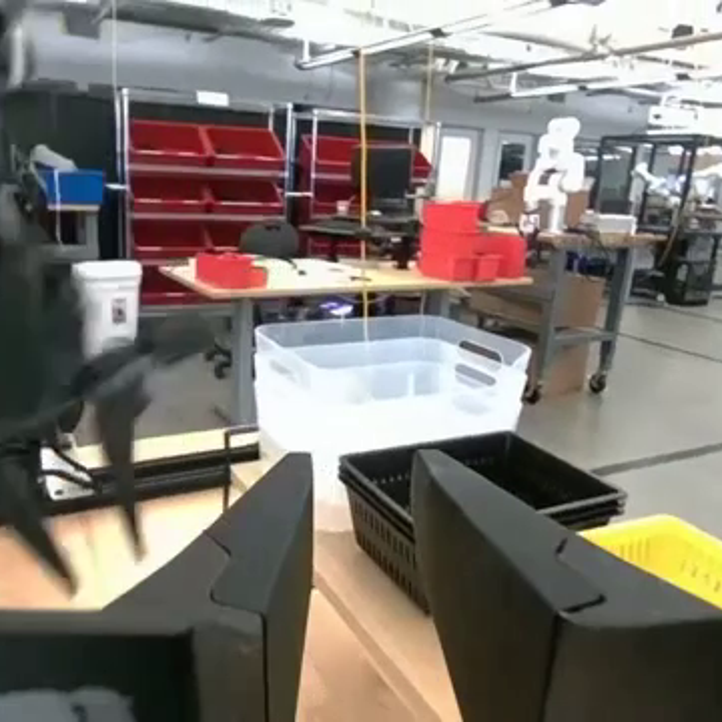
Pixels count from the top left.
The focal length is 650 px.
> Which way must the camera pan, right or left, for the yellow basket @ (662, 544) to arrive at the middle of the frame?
Right.
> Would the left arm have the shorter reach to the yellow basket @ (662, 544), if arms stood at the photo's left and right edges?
No.
